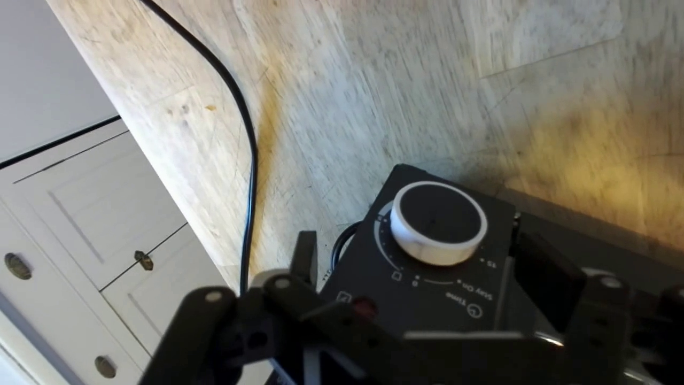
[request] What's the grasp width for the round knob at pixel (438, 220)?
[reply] The real width of the round knob at pixel (438, 220) is roughly 42 mm.
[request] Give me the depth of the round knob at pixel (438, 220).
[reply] From the viewpoint of this photo, the round knob at pixel (438, 220) is 179 mm away.
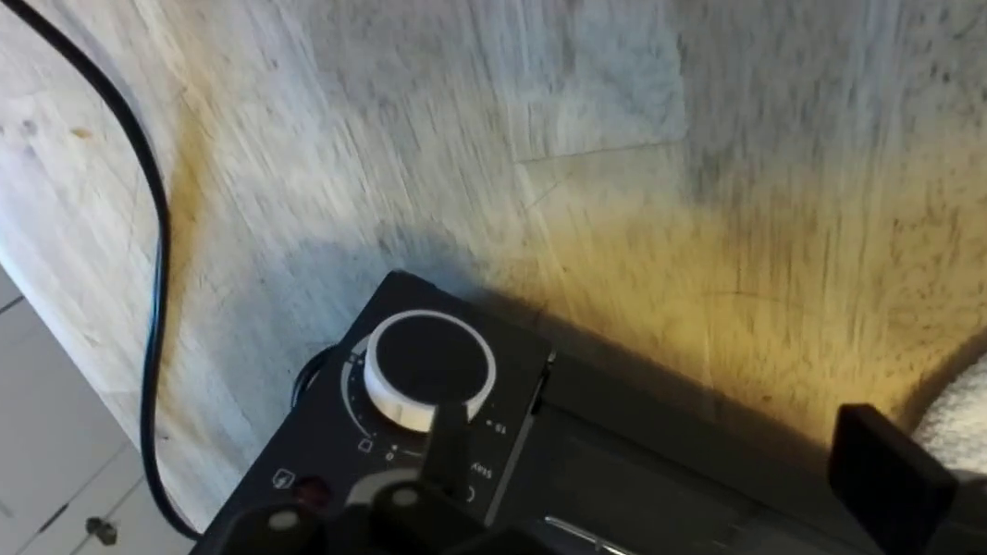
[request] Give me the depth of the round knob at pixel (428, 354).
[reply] From the viewpoint of this photo, the round knob at pixel (428, 354) is 229 mm away.
